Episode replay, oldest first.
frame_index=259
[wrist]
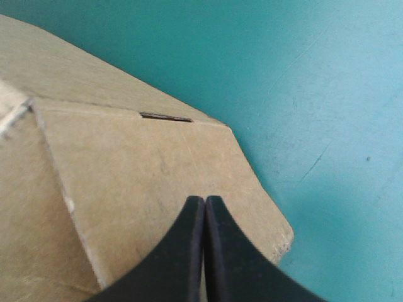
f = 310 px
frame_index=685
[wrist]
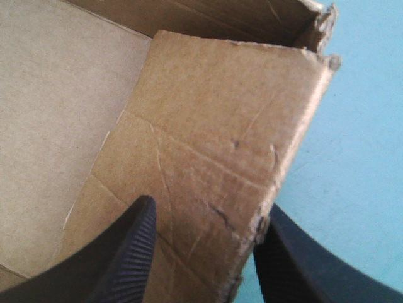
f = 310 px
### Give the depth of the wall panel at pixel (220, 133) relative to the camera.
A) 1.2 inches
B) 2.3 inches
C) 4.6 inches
C

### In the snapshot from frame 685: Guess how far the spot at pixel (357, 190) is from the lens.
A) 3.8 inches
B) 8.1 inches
B

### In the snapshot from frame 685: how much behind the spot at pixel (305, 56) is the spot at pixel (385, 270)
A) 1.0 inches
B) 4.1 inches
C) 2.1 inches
B

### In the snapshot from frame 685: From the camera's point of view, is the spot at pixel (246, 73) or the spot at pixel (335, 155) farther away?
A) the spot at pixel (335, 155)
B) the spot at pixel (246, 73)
A

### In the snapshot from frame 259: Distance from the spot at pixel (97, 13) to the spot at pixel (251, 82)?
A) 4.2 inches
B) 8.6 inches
B

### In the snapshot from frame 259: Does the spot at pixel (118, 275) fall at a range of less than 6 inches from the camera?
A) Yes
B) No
A

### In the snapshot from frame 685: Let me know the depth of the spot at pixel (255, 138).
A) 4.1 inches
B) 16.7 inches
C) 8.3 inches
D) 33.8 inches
A

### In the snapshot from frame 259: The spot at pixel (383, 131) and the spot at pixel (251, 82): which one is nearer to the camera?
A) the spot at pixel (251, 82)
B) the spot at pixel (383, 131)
B

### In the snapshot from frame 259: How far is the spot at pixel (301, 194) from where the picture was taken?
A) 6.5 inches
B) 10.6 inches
B

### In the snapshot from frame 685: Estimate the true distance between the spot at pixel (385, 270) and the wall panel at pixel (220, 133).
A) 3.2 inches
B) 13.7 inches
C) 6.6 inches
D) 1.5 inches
C

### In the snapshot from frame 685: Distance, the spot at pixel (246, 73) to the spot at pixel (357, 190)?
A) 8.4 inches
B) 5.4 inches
B

